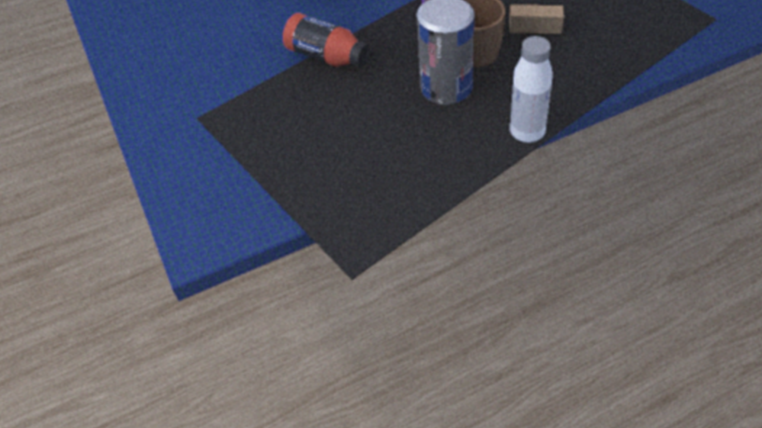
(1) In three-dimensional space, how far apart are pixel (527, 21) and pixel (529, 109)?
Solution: approx. 20.6 cm
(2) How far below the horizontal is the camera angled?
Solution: approx. 52°
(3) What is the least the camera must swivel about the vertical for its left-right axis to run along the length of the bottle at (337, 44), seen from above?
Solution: approx. 31°
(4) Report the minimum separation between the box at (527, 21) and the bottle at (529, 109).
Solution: approx. 16.0 cm
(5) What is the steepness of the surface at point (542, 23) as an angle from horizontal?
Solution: approx. 88°
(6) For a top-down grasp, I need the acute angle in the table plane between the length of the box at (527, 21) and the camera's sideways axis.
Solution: approx. 6°
